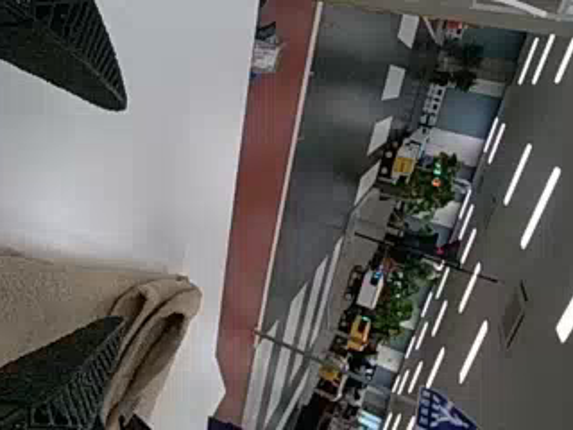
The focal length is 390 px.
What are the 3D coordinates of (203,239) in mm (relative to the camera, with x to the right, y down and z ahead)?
(-110, 32, 512)

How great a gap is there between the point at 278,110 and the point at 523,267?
4462 mm

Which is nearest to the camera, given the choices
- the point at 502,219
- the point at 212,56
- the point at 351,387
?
the point at 212,56

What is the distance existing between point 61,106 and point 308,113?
306.4 centimetres

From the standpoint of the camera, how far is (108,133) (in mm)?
317

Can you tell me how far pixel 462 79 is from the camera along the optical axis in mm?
10488

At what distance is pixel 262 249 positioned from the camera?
3.241 m

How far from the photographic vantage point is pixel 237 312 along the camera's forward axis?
320.6cm

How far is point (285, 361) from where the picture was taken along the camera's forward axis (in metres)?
5.095

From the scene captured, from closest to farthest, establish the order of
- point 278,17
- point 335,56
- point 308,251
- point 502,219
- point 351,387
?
1. point 278,17
2. point 335,56
3. point 308,251
4. point 502,219
5. point 351,387

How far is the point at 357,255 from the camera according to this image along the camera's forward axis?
8.105 m

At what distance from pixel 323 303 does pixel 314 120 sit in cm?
369.8

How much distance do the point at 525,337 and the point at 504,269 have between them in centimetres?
189.8

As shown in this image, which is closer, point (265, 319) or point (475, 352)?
point (265, 319)

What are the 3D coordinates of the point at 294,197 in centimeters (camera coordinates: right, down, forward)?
(7.1, -15.4, 351.5)

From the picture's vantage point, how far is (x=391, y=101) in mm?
6805

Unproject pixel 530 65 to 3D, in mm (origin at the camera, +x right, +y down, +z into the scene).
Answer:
(6158, -3773, 9718)

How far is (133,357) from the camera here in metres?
0.379

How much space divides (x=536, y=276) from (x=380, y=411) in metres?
6.191

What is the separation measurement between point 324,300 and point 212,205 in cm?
599.7

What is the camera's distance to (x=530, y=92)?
870.7cm

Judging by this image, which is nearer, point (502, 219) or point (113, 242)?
point (113, 242)

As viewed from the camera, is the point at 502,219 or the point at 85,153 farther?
the point at 502,219
